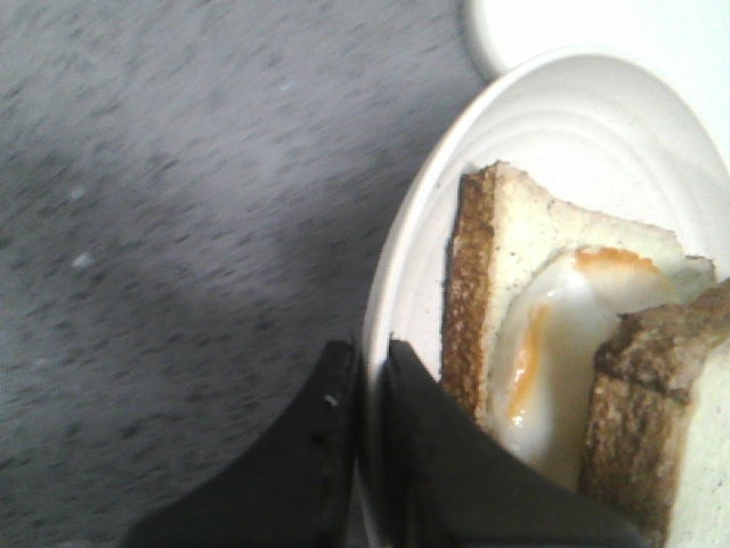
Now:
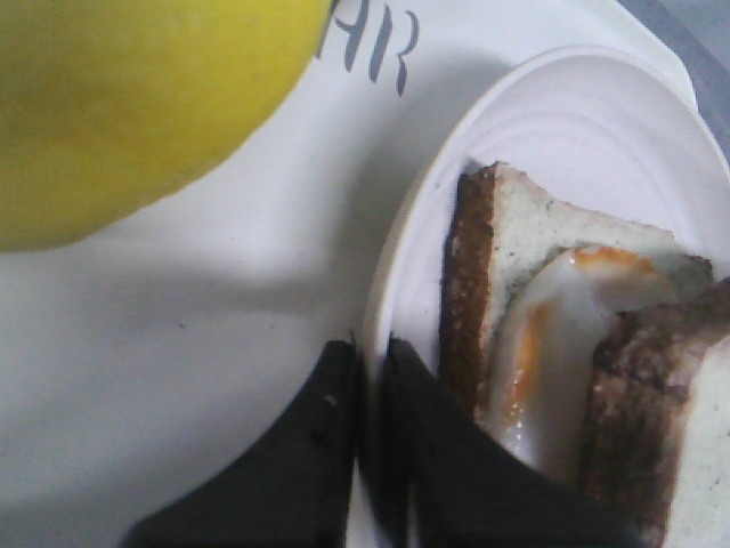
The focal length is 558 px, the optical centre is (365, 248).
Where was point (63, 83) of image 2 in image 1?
out of view
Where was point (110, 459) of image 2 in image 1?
out of view
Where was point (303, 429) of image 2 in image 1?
on the gripper
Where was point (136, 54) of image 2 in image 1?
out of view
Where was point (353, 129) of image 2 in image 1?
out of view
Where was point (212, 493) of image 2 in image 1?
on the gripper
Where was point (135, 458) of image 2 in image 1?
out of view
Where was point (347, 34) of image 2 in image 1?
out of view
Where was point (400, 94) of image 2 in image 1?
out of view
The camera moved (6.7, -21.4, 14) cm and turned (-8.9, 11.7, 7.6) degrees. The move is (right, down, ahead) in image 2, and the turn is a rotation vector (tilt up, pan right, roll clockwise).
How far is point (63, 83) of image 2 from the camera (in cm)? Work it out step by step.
In image 1: out of view, so can't triangulate
Estimated depth ≈ 6.4 cm
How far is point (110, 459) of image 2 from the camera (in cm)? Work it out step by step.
In image 1: out of view, so can't triangulate
Estimated depth ≈ 11.2 cm
